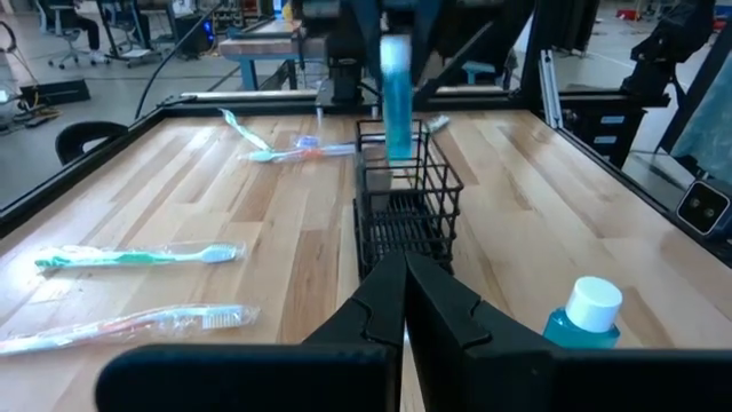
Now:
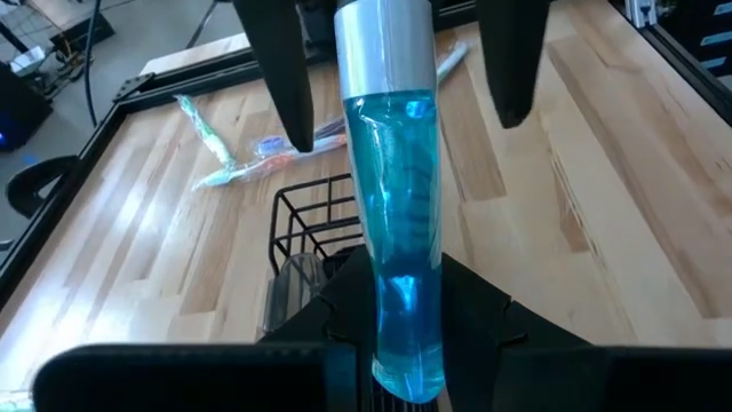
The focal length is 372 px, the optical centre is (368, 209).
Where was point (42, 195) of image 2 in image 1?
[85, 148]
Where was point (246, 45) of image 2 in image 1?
[279, 93]
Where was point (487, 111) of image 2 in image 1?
[464, 149]
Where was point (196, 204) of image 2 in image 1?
[239, 168]
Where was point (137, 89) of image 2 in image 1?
[181, 102]
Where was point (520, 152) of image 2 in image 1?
[487, 168]
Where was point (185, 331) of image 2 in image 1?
[237, 230]
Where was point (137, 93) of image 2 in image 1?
[180, 104]
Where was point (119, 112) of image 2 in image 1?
[161, 114]
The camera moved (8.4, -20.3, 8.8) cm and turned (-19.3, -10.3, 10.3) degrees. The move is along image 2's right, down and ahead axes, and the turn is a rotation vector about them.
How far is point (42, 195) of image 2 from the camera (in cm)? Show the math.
Same point in image 1: (85, 148)
Lens distortion: small
With the camera's turn undone = (85, 148) rotated by (19.3, 10.3, -10.3) degrees = (143, 70)
Shift in y = 70 - 195 = -125 px
Pixels from centre = 70 - 209 = -139 px
Depth = (focal length * move down - pixels from centre * move ahead) / shift = (372 * (-20.3) - (-139) * 8.8) / (-125) = (-7551.6 - (-1223.2)) / (-125) = -6328.4 / (-125) = 50.6 cm
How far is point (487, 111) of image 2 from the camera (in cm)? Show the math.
Same point in image 1: (464, 149)
Lens distortion: small
With the camera's turn undone = (464, 149) rotated by (19.3, 10.3, -10.3) degrees = (531, -30)
Shift in y = -30 - 111 = -141 px
Pixels from centre = -30 - 209 = -239 px
Depth = (focal length * move down - pixels from centre * move ahead) / shift = (372 * (-20.3) - (-239) * 8.8) / (-141) = (-7551.6 - (-2103.2)) / (-141) = -5448.4 / (-141) = 38.6 cm
